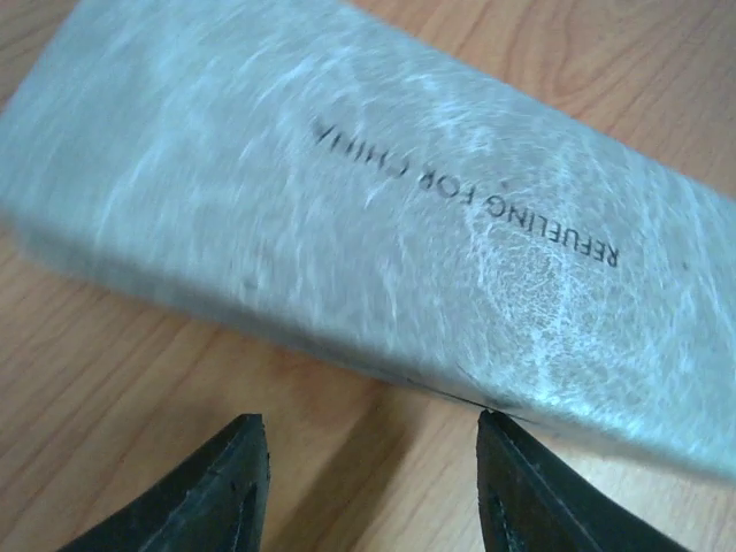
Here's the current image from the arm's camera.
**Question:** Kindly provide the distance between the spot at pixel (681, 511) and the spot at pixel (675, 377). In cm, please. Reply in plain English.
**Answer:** The straight-line distance between the spot at pixel (681, 511) and the spot at pixel (675, 377) is 5.7 centimeters.

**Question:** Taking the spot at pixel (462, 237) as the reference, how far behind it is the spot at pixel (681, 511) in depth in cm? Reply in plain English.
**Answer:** Along the optical axis, the spot at pixel (681, 511) is offset behind the spot at pixel (462, 237) by 3.6 centimeters.

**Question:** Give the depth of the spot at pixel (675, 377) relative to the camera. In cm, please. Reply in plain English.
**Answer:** In camera coordinates, the spot at pixel (675, 377) has a depth of 9.4 centimeters.

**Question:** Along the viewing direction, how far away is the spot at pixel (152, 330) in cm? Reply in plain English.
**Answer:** In this image, the depth of the spot at pixel (152, 330) is roughly 9.7 centimeters.

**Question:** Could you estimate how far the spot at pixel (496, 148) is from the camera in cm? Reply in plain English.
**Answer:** The spot at pixel (496, 148) lies at roughly 9.7 centimeters from the camera.

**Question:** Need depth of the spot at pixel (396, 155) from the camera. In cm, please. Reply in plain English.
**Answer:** The spot at pixel (396, 155) sits 8.9 centimeters from the camera.

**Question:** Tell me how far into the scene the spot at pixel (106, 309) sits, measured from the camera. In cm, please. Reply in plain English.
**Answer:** The depth of the spot at pixel (106, 309) is 9.5 centimeters.

